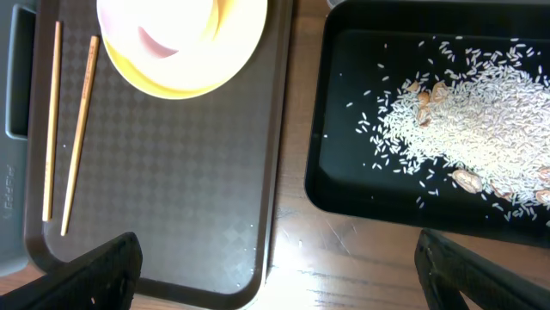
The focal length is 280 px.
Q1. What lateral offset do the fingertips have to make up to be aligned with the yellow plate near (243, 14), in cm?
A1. left 3.1

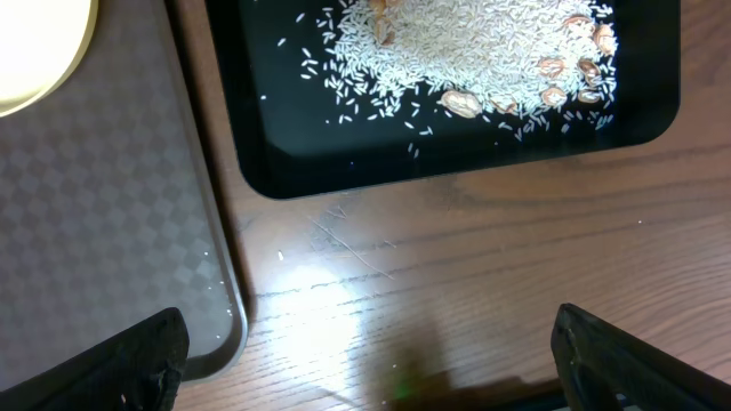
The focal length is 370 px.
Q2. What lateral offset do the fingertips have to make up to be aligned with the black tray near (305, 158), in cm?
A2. left 4.1

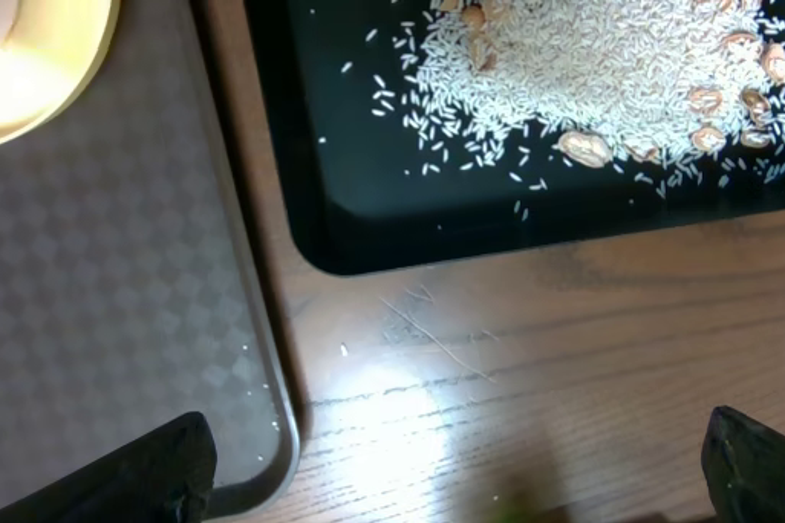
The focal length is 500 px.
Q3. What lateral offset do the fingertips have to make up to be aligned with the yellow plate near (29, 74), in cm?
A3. left 21.1

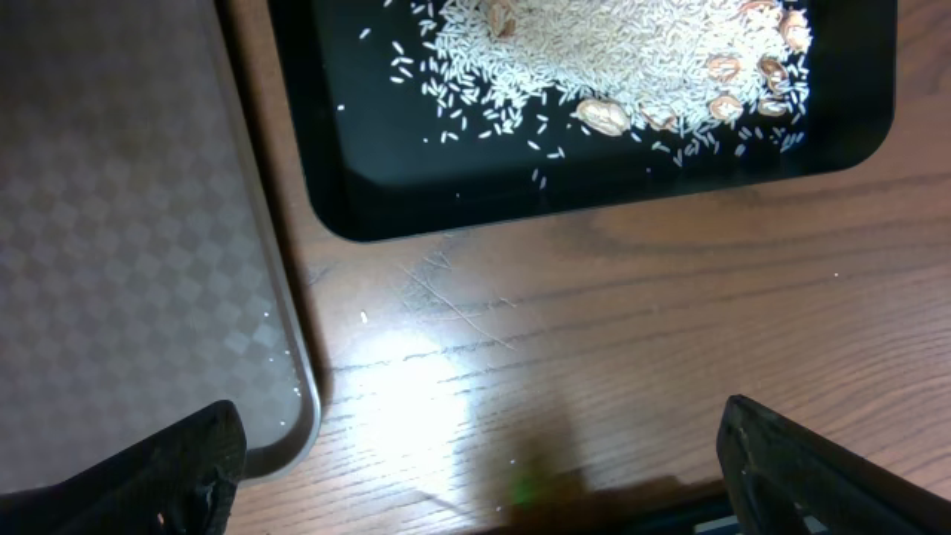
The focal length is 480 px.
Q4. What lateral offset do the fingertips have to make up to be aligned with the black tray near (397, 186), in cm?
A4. left 4.1

